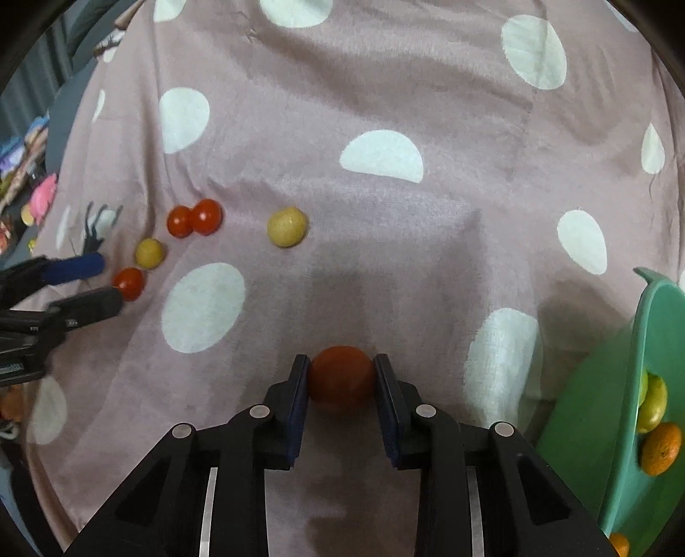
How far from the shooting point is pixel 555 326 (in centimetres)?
12.3

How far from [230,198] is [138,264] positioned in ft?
0.340

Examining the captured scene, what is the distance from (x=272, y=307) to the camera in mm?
156

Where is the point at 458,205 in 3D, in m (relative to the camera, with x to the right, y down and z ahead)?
(0.075, -0.056, 0.149)

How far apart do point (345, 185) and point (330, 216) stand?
24 mm

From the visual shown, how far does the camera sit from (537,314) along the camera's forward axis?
0.119m

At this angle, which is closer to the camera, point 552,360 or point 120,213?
point 552,360

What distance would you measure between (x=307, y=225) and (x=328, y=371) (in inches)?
4.24

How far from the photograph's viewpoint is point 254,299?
0.526ft

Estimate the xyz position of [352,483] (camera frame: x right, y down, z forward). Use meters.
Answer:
(0.005, 0.086, 0.098)

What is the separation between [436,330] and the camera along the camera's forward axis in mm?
121

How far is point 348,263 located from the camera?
0.163 meters

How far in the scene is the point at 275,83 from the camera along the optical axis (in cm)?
17.9

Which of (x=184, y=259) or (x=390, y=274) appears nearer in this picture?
(x=390, y=274)

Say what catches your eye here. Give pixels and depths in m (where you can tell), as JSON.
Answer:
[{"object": "green bowl", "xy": [642, 356]}, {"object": "yellow-green fruit", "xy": [652, 403]}, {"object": "red tomato", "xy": [340, 378], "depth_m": 0.102}, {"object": "orange", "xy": [662, 447]}]

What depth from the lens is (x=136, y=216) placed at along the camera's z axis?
176 millimetres

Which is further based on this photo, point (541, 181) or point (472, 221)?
point (541, 181)

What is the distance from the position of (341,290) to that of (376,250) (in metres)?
0.034
